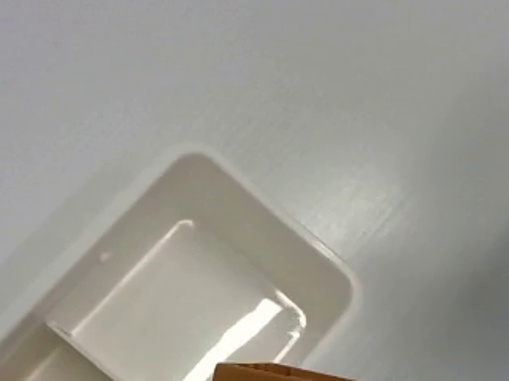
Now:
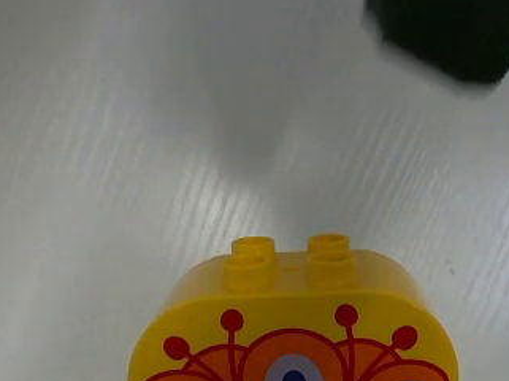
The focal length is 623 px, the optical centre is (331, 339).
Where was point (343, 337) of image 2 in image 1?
moved
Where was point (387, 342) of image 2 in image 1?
moved
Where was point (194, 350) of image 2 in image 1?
moved
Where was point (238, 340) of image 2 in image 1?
moved
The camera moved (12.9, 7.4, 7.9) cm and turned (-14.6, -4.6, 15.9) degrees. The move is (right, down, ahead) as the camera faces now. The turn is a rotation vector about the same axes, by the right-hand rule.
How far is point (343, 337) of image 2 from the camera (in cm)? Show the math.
In image 1: it moved, so can't triangulate
Depth by eye ≈ 11.4 cm
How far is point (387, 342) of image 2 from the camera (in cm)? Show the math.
In image 1: it moved, so can't triangulate
Depth by eye ≈ 11.5 cm
